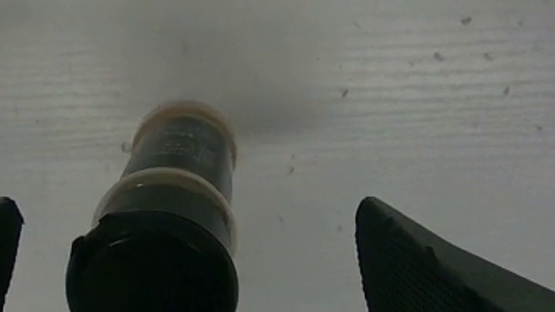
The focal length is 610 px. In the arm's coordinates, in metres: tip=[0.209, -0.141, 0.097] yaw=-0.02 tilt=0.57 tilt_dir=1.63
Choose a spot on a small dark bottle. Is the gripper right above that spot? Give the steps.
Small dark bottle: pixel (152, 276)
Where the gripper would land: (178, 242)
Offset right in the picture ≈ -0.005 m
Offset up in the picture ≈ -0.004 m
Picture right, in the arm's axes = (cos(yaw), sin(yaw)) = (cos(-0.02), sin(-0.02)) = (1.000, -0.020)
Picture up, in the arm's axes = (-sin(yaw), cos(yaw)) = (0.020, 1.000)
Move = offset right * picture right + offset up * picture up = -0.005 * (1.000, -0.020) + (-0.004) * (0.020, 1.000) = (-0.005, -0.004) m
Target = tip + move = (0.209, -0.141) + (-0.005, -0.004) = (0.204, -0.145) m
Distance to move = sqrt((-0.005)^2 + (-0.004)^2) = 0.006 m
Lined up (within 0.02 m)? 0.006 < 0.02, so yes
